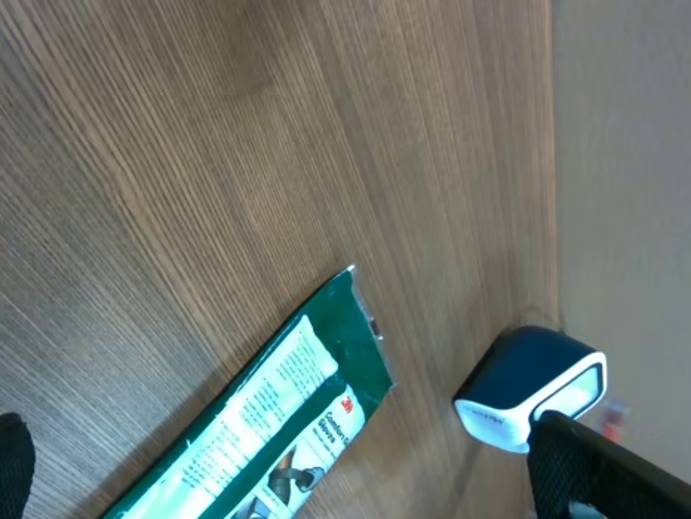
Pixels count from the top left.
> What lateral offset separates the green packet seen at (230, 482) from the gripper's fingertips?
3.1 cm left.
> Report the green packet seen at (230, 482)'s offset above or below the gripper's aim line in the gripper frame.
16.7 cm down.
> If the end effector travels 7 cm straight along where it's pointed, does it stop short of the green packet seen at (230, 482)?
Yes.
